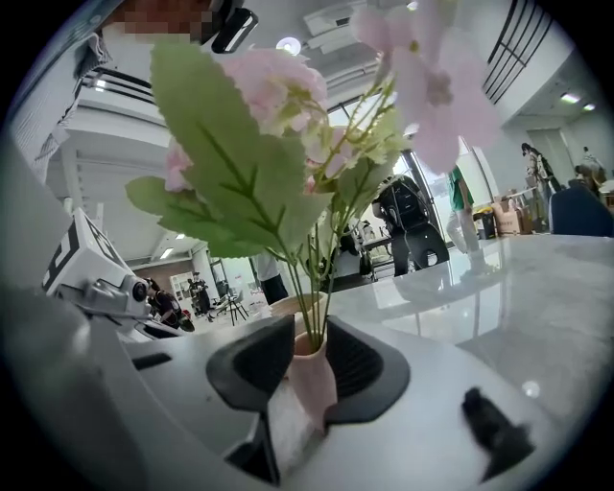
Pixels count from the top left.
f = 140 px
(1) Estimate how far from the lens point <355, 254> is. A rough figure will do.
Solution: It's about 9 ft away.
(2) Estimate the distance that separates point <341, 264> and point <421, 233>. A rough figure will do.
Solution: 6 ft
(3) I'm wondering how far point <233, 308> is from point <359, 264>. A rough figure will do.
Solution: 10 ft
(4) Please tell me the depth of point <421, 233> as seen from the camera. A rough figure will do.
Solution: About 4 ft from the camera.
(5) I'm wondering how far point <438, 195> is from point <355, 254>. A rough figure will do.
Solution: 8 ft or so.
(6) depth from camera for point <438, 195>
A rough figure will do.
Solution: About 8 ft.
